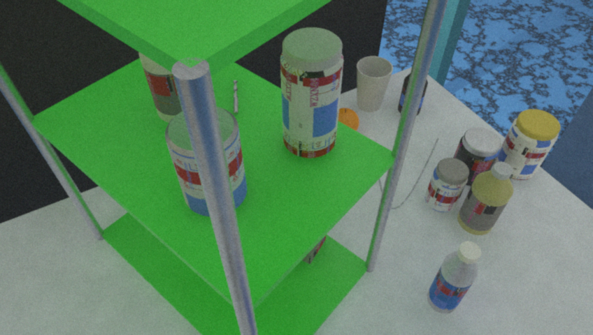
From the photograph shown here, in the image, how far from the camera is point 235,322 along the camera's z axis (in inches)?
28.59

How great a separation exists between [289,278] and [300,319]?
0.08 metres

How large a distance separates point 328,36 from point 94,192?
657mm

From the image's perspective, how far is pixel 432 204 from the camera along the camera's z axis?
0.87m

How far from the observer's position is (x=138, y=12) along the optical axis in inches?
9.67

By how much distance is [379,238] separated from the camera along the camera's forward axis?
71.0 cm

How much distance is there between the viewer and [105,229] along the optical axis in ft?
2.77

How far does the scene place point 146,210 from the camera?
0.52 metres

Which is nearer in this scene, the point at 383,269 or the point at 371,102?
the point at 383,269

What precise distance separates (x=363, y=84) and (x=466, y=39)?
1762 millimetres

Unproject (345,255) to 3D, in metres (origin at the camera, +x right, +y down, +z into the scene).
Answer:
(0.090, 0.159, 0.807)

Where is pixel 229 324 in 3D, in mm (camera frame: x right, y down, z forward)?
(-110, 257, 724)

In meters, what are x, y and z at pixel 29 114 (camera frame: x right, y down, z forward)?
(-0.364, -0.072, 0.605)

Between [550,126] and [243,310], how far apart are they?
0.72 metres

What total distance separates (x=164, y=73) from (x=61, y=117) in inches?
7.34

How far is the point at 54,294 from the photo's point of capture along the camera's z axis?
0.77m

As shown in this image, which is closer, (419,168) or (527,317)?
(527,317)

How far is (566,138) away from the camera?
168.4 cm

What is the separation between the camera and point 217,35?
0.23 metres

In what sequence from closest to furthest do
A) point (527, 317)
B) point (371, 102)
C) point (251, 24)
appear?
point (251, 24) < point (527, 317) < point (371, 102)

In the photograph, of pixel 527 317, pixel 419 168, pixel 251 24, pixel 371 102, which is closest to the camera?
pixel 251 24

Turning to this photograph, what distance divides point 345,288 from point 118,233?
0.43 meters
